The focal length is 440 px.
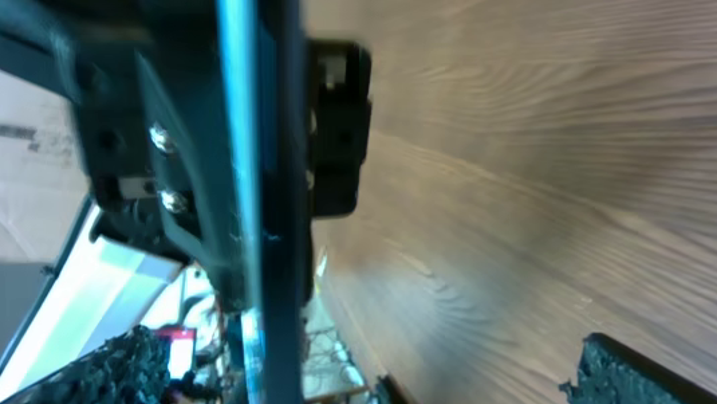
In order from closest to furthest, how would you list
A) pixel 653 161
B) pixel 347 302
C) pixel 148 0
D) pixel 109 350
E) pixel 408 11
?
pixel 109 350 → pixel 148 0 → pixel 653 161 → pixel 408 11 → pixel 347 302

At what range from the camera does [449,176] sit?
58.0 cm

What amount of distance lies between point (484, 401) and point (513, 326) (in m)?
0.099

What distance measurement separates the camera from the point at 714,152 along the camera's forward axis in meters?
0.284

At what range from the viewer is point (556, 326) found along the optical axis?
0.396m

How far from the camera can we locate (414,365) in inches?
24.30

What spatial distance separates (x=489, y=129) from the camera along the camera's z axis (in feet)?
1.672

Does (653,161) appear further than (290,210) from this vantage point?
Yes

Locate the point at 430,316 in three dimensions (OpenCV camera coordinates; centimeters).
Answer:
(9.9, 15.5, 59.2)

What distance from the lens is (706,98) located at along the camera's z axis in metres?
0.292

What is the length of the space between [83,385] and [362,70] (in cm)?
13.4

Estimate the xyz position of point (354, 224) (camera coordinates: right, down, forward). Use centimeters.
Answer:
(-0.7, 4.5, 88.0)

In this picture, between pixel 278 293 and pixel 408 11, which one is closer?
pixel 278 293

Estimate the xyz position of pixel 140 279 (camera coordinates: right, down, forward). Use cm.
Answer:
(-12.6, 4.5, 25.8)

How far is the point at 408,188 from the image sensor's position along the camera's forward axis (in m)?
0.686

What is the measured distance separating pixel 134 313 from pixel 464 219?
1.252 feet

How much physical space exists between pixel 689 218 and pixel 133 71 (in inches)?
13.70

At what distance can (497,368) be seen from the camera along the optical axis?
1.519 ft

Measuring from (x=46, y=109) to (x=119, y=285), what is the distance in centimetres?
71.6

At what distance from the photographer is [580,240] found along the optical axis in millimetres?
379

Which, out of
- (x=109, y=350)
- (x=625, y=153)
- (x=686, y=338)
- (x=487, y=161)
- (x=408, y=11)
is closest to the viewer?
(x=109, y=350)

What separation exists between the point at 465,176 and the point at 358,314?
38.5 centimetres

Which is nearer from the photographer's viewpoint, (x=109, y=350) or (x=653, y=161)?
(x=109, y=350)
